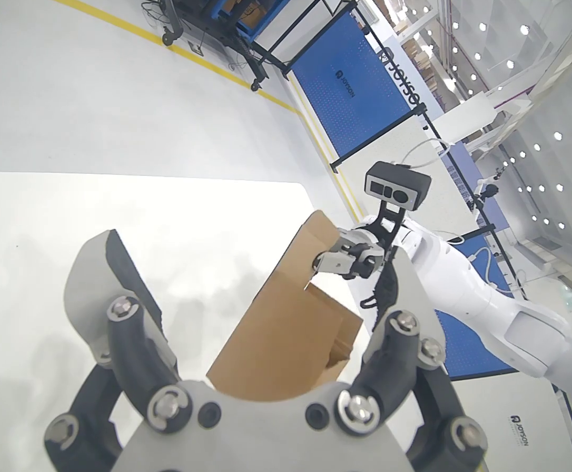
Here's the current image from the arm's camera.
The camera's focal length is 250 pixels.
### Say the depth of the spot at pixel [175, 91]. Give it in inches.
60.3 inches

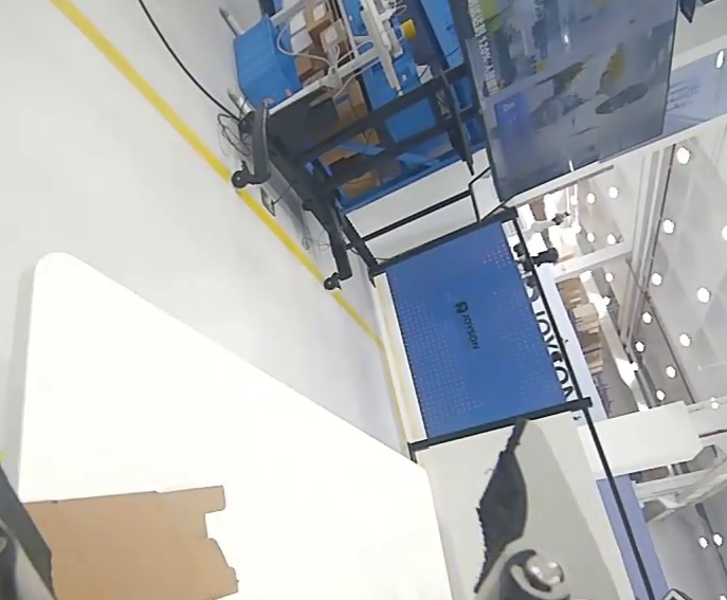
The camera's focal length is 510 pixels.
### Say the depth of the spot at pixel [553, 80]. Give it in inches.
100.3 inches

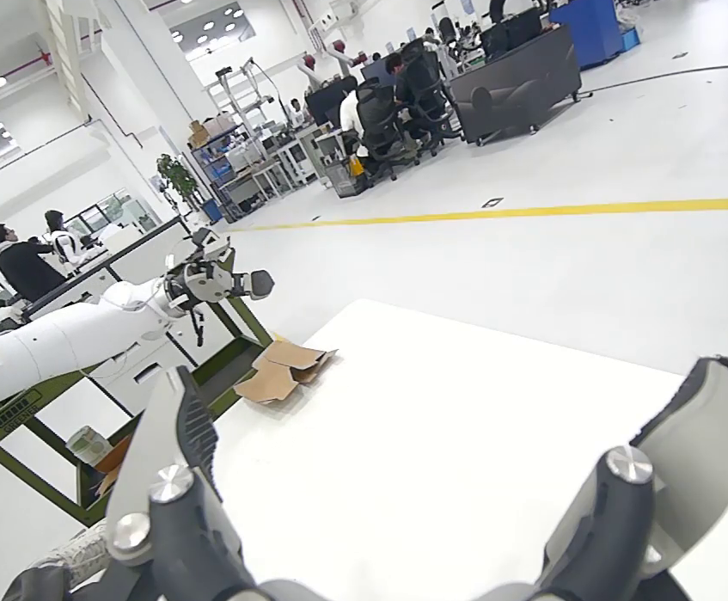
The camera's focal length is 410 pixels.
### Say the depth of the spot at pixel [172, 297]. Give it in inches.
29.2 inches

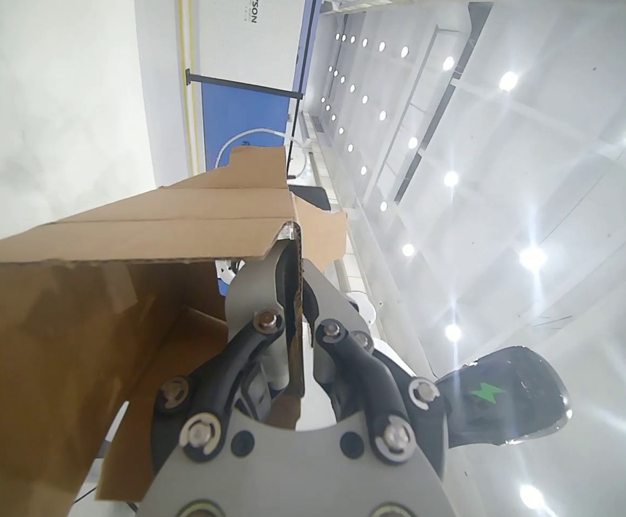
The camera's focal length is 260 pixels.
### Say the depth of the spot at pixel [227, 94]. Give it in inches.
102.4 inches

